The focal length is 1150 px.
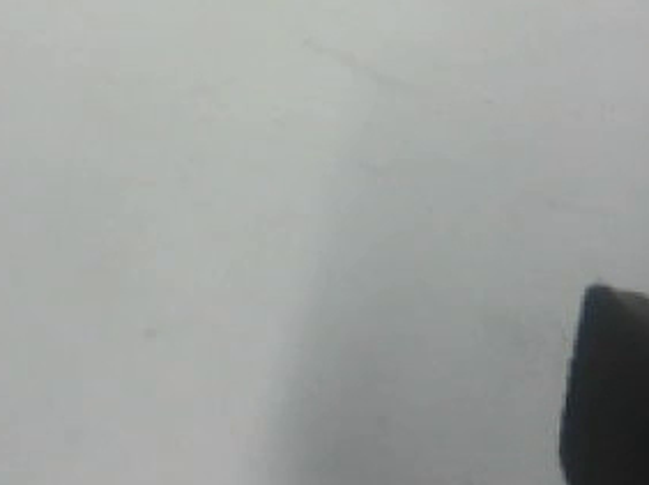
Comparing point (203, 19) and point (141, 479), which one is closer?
point (141, 479)

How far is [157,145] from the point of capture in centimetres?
23.4

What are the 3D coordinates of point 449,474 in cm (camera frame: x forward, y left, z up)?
(21.1, -2.1, -4.0)

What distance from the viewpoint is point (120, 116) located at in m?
0.237

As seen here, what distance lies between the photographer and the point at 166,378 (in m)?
0.222

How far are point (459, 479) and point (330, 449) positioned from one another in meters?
0.023

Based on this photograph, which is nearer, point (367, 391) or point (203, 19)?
point (367, 391)

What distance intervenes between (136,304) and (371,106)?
2.38 inches

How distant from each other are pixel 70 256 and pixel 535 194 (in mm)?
92

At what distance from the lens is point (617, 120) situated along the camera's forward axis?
22.0 centimetres

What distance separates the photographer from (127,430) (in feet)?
0.725

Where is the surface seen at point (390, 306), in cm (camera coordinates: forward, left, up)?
(21.9, -1.2, -1.2)

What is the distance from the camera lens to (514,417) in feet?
0.693

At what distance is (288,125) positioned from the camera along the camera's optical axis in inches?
9.06

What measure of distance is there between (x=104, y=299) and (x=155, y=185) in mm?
25

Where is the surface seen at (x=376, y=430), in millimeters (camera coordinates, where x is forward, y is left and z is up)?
(214, -9, -33)

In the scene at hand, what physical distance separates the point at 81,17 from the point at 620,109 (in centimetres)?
11.3

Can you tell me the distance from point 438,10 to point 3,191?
0.320 ft

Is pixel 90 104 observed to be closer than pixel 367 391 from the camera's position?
No

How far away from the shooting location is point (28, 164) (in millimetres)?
237

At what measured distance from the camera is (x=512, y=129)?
0.223 m
